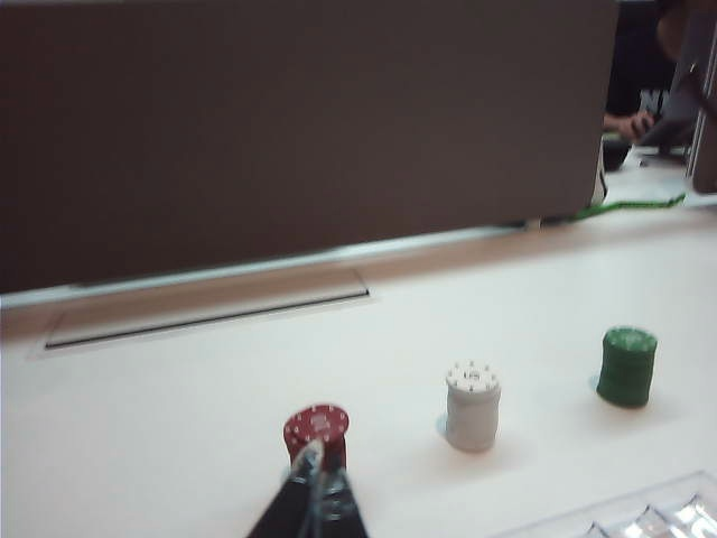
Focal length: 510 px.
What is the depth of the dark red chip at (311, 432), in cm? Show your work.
Real size ≈ 4.1 cm
Edge pixels: (283, 431), (343, 435)
Size in the image = √((343 − 283)² + (435 − 431)²) = 60 px
Distance from the camera = focal length × real size / size in the image = 510 × 4.1 / 60 = 34.9 cm
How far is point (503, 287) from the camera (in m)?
0.645
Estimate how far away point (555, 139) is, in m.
0.771
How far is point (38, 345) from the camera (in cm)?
57.0
